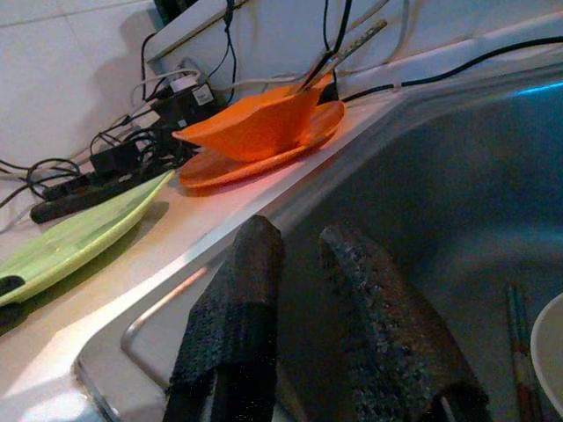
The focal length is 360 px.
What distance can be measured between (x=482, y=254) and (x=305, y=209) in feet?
0.695

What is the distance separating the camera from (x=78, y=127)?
2.472 feet

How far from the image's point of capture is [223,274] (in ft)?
0.252

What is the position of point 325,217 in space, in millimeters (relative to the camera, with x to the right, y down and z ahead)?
(34, 8, 272)

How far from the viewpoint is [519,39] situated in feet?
1.203

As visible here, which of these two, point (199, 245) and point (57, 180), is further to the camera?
point (57, 180)

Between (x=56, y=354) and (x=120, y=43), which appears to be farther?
(x=120, y=43)

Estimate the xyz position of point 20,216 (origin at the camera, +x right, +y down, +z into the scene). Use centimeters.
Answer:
(-51.8, 1.8, 70.1)

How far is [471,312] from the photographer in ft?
1.085

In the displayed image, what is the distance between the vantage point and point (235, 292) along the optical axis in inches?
2.70

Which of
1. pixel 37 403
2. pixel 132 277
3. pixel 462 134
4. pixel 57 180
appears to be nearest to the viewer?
pixel 37 403

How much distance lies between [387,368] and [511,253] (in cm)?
35.9

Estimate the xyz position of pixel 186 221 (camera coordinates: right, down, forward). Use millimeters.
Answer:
(-88, 12, 330)

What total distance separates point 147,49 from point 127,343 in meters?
0.794

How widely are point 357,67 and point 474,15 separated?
0.150m

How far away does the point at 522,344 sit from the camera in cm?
28.9

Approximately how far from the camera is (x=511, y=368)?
277 mm

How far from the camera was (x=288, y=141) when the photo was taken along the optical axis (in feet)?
1.302

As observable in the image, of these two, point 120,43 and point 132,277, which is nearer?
point 132,277

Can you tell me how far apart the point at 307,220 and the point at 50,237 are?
33.5 cm

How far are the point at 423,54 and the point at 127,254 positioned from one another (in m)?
0.406

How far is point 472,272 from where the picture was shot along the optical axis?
35.4 cm

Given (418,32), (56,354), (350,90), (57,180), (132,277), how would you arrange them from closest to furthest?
(56,354) → (132,277) → (418,32) → (350,90) → (57,180)
